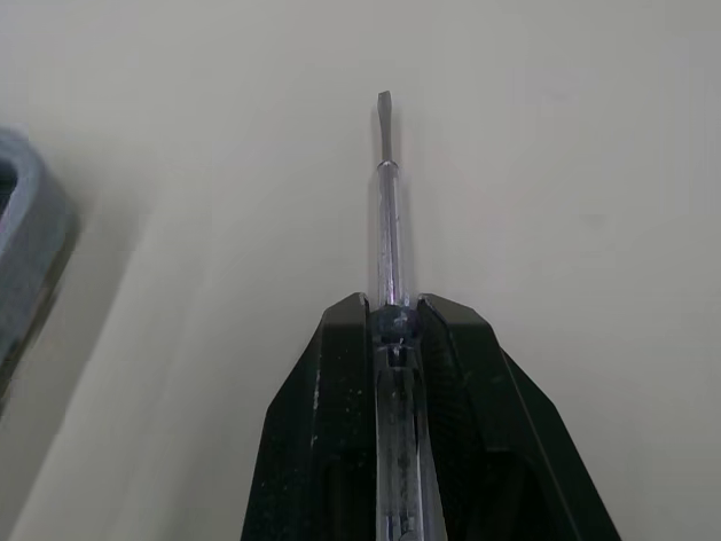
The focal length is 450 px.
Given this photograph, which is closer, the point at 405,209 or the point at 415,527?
the point at 415,527

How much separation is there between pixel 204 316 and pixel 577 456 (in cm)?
8.6

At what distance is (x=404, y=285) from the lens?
11.0cm

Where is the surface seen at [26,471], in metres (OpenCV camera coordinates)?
(-0.071, 0.043, 0.095)

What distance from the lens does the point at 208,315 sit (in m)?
0.111

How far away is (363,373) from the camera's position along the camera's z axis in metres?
0.066

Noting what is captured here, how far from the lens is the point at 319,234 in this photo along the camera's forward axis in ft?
0.394

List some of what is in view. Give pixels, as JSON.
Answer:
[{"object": "clear-handled screwdriver", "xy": [386, 188]}]

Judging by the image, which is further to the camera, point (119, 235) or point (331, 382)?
point (119, 235)

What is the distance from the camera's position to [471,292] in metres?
0.114

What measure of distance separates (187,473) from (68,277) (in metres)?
0.059

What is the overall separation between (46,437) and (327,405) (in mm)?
76

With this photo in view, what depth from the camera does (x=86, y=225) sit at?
0.120 meters

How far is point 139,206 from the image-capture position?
0.123 metres

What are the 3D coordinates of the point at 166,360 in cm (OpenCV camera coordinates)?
(-4.6, 2.2, 10.7)

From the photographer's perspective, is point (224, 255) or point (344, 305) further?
point (224, 255)

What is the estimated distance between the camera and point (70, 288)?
113mm

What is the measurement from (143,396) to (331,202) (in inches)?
2.65
